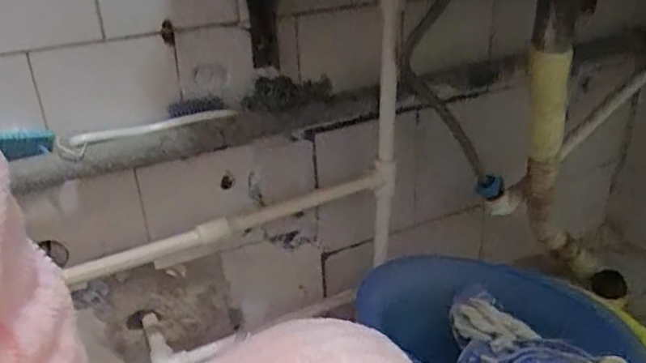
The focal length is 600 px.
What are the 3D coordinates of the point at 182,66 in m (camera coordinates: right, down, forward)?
(-0.161, -0.131, 0.692)

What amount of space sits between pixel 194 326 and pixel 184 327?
14mm

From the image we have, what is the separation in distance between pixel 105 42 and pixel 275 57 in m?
0.196

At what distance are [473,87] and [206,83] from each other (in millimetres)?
401

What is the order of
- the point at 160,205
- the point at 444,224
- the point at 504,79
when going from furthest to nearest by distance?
the point at 444,224
the point at 504,79
the point at 160,205

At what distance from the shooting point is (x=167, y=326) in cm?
85.2

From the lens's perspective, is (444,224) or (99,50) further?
(444,224)

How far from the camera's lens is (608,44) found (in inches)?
34.02

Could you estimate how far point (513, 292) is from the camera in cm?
75.7

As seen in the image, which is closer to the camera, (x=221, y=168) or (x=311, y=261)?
(x=221, y=168)

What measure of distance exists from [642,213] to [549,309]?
0.485 m

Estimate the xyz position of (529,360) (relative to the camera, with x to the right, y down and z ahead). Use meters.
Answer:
(0.193, 0.167, 0.562)

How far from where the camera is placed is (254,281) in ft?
2.796

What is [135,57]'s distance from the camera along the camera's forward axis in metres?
0.657

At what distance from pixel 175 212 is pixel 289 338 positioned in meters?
0.451

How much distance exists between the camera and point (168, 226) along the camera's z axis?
0.732 meters

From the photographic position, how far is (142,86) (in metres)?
0.668

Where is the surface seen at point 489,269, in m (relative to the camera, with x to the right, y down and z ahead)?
(0.213, 0.113, 0.774)

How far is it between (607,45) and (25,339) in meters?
0.874

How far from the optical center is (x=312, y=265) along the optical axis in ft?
2.886

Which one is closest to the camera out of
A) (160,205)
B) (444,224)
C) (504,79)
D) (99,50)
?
(99,50)

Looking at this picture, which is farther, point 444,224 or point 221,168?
point 444,224

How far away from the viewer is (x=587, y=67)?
0.952m
